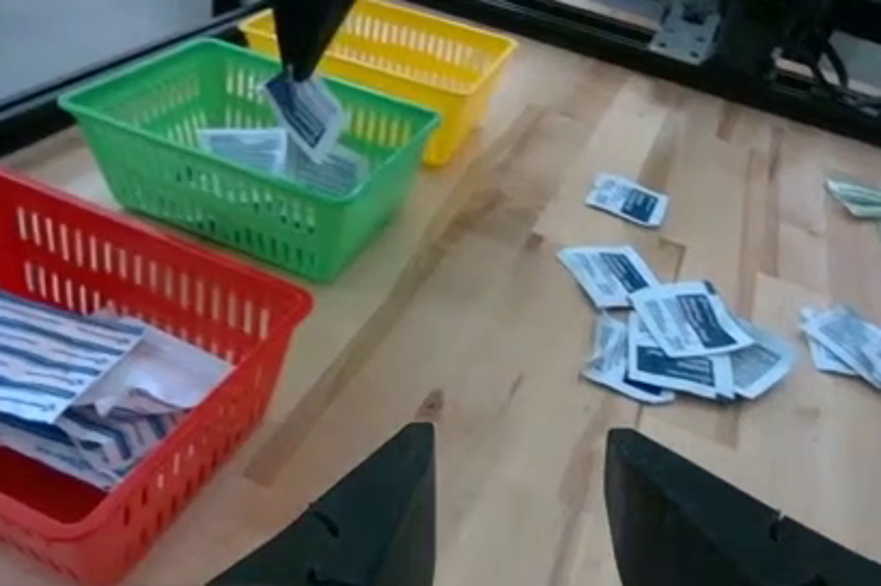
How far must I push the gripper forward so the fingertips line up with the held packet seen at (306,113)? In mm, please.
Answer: Approx. 251 mm
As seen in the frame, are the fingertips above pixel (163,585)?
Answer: Yes
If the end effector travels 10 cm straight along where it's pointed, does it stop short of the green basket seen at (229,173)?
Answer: Yes
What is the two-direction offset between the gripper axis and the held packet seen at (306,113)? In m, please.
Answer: Left: 0.086 m / up: 0.041 m
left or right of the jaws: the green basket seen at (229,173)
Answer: Left
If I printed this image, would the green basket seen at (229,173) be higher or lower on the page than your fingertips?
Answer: Higher
